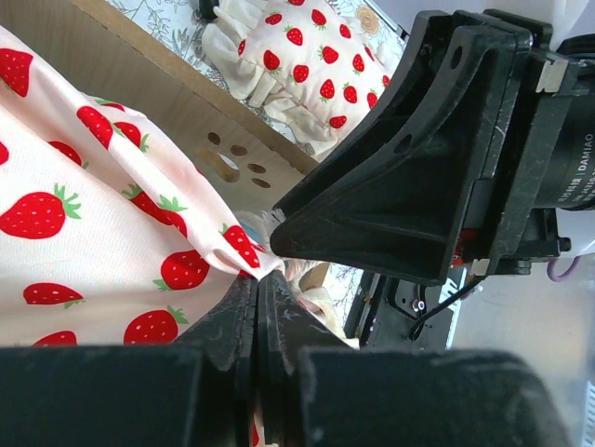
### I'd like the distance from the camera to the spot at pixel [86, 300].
14.4 cm

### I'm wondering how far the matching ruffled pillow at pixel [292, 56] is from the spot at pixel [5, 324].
31.2 cm

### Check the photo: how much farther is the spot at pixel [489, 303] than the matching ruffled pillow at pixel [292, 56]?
19.5 cm

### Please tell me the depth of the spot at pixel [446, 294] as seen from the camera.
51.5 cm

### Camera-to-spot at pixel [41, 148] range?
13.8 cm

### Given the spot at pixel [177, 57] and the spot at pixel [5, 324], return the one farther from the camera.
The spot at pixel [177, 57]

